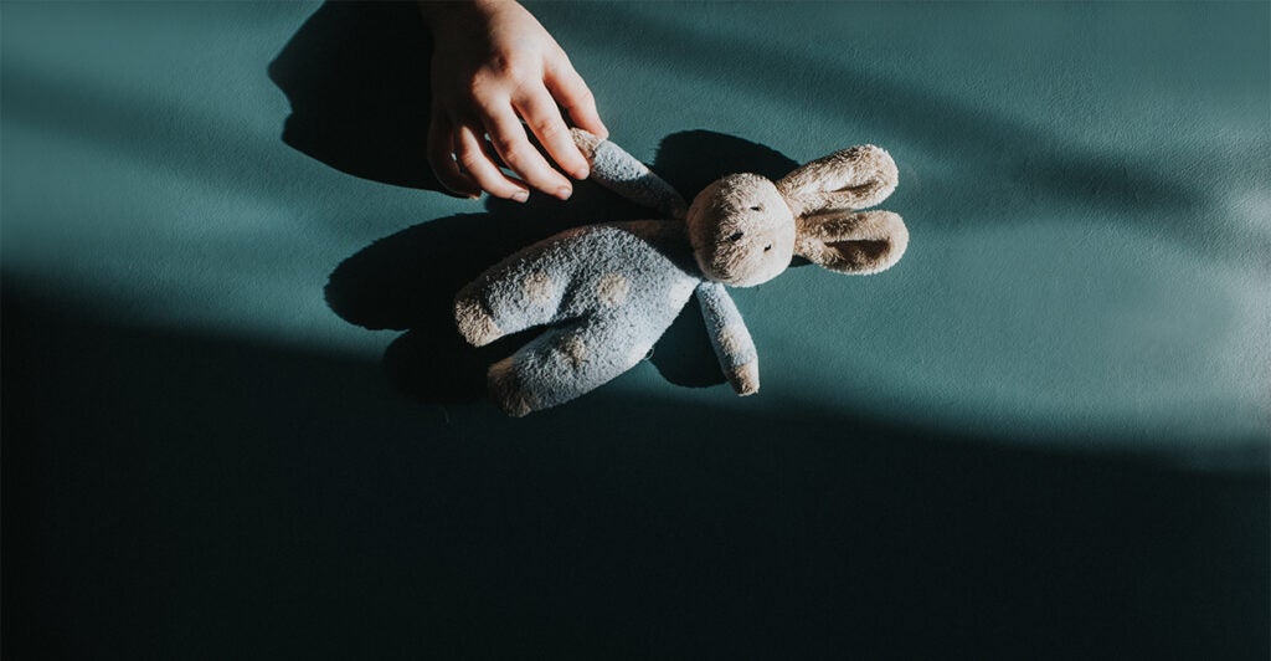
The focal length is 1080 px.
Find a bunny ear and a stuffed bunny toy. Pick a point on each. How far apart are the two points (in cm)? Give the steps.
Bunny ear: at (840, 180), depth ≈ 57.8 cm
Stuffed bunny toy: at (673, 266), depth ≈ 57.1 cm
Gap across the image ≈ 10.1 cm
Depth gap = 57.8 − 57.1 = 0.7 cm
Straight-line distance = √(gap across the image² + depth gap²) = √(10.1² + 0.7²) = 10.1 cm
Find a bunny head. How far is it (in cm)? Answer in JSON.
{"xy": [799, 219], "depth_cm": 57.9}
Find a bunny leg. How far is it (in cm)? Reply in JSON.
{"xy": [566, 364], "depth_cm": 57.5}
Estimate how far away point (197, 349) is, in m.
0.615
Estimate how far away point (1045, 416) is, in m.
0.627
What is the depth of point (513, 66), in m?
0.561
